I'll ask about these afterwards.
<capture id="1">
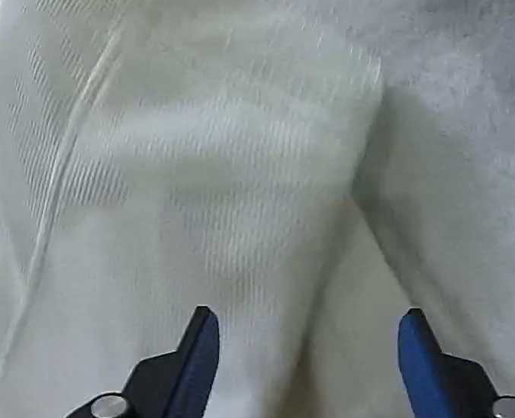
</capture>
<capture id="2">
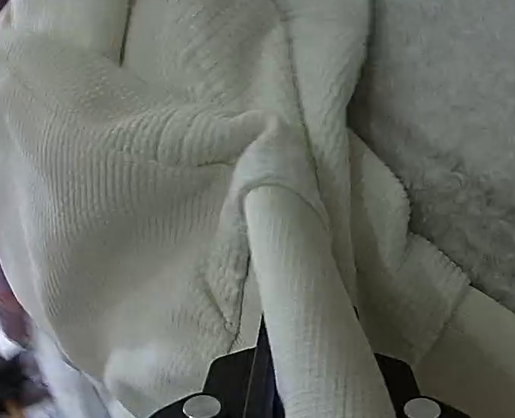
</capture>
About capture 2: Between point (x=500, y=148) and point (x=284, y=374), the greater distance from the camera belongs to point (x=500, y=148).
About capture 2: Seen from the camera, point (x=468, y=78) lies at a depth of 12.3 centimetres.
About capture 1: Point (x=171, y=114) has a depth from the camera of 16.0 centimetres.
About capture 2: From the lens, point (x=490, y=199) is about 12.7 centimetres away.
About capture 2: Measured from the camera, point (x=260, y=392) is 8.1 centimetres away.
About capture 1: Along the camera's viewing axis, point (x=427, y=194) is 15.5 centimetres out.
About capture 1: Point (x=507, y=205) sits 14.1 centimetres from the camera.
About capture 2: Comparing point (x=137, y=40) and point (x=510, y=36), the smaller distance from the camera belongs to point (x=510, y=36).
